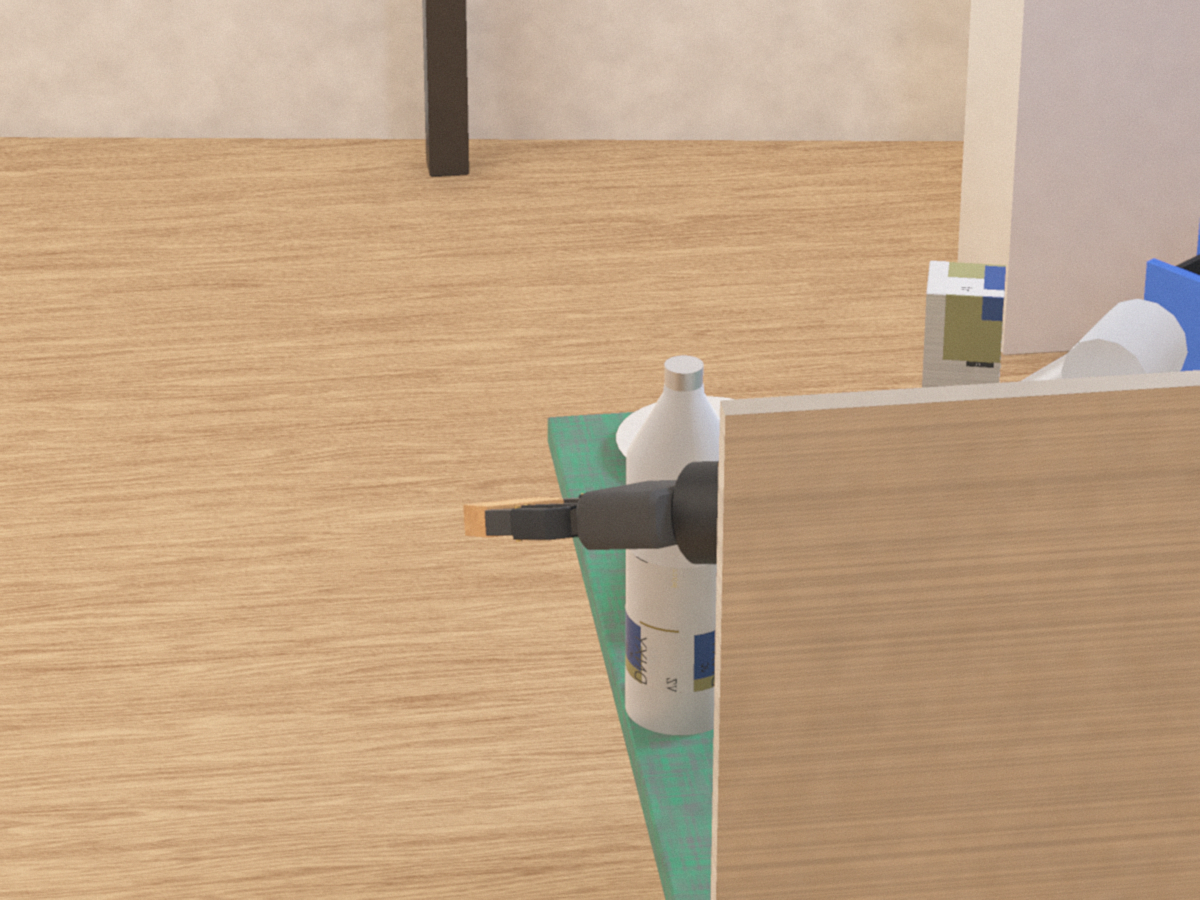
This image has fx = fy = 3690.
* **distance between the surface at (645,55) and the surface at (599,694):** 156 centimeters
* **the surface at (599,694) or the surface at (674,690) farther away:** the surface at (599,694)
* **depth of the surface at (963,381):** 326 centimeters
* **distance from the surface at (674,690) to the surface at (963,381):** 49 centimeters
